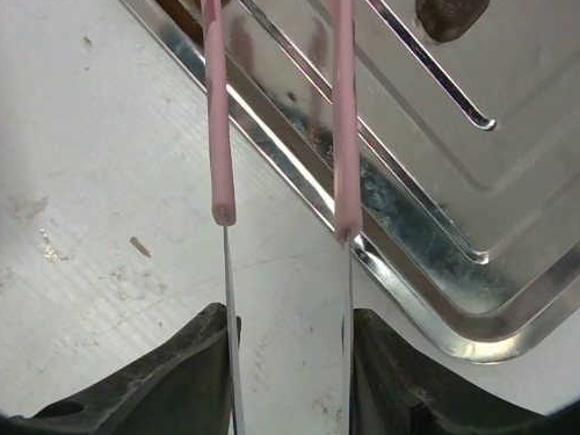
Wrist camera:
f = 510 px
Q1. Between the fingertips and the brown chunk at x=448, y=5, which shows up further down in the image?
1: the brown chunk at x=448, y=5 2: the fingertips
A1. 2

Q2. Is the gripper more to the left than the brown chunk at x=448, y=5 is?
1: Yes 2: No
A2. 1

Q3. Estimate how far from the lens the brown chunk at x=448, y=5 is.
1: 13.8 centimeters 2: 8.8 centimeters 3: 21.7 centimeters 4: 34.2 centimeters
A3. 3

